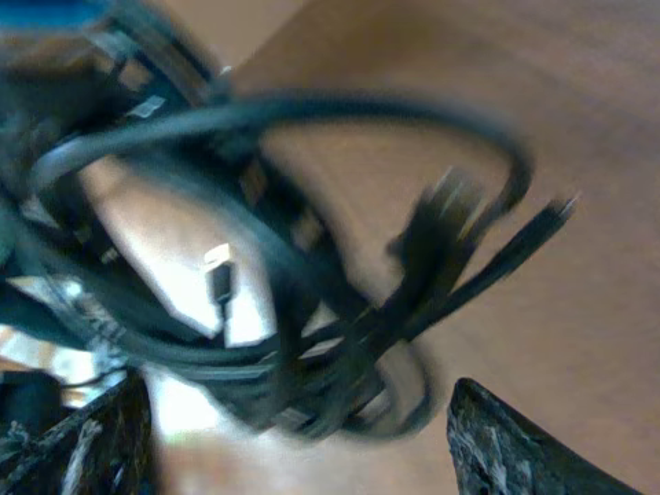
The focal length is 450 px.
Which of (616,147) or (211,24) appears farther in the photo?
(211,24)

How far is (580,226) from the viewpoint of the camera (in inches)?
14.76

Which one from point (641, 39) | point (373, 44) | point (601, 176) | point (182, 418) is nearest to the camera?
point (601, 176)

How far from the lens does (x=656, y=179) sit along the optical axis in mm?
363

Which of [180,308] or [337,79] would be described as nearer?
[180,308]

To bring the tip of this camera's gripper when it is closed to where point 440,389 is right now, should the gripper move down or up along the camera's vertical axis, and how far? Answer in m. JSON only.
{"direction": "down", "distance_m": 0.081}

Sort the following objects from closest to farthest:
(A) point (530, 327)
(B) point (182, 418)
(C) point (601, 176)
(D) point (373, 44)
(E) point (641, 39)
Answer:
(A) point (530, 327)
(C) point (601, 176)
(E) point (641, 39)
(B) point (182, 418)
(D) point (373, 44)

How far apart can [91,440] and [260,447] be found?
1.298 feet

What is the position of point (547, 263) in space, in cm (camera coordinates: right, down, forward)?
(17.6, 1.3, 37.3)

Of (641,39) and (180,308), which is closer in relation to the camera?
(641,39)

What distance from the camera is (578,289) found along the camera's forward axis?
353mm

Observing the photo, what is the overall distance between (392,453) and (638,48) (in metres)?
0.42

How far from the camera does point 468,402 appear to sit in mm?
85

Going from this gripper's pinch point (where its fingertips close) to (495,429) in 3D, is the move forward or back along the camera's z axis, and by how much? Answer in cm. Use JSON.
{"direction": "back", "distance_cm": 2.0}

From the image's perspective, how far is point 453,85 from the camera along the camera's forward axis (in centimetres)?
52.5

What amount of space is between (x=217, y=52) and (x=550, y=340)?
2.387ft

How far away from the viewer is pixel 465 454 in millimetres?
86

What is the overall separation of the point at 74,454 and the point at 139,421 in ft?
0.08

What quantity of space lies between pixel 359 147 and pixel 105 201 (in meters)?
0.58

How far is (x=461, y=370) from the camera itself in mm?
367

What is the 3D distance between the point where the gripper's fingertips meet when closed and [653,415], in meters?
0.30

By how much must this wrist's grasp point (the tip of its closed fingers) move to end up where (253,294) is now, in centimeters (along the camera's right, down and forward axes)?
(-8.5, 2.2, 43.4)

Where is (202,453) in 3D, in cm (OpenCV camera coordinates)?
(-13.3, 21.5, 45.7)

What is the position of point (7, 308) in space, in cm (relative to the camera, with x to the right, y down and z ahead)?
(-106.3, 20.2, 139.1)

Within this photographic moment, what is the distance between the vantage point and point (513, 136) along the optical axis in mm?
449

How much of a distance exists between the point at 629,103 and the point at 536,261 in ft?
0.55

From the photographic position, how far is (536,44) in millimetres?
489
